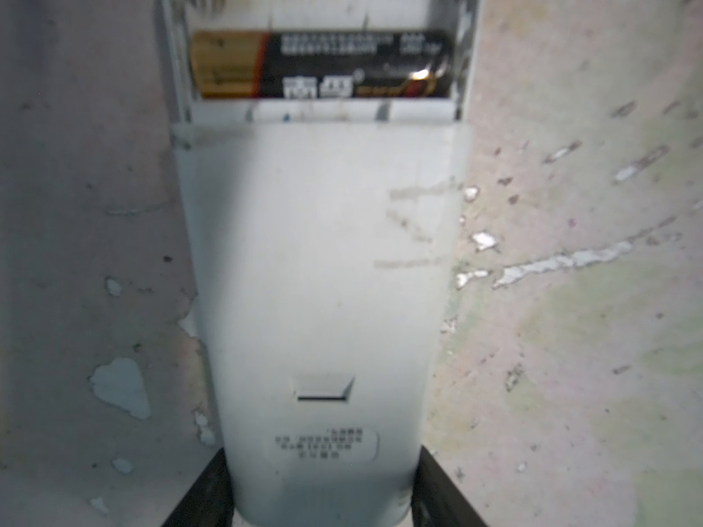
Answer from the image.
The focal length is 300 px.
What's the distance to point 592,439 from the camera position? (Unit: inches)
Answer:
Approximately 4.0 in
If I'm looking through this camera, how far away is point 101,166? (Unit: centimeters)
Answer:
Approximately 6.4 cm
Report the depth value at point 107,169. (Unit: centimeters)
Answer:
Approximately 6.4 cm
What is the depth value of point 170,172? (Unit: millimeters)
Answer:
Approximately 66 mm
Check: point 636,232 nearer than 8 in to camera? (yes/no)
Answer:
Yes
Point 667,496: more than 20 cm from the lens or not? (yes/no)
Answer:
No
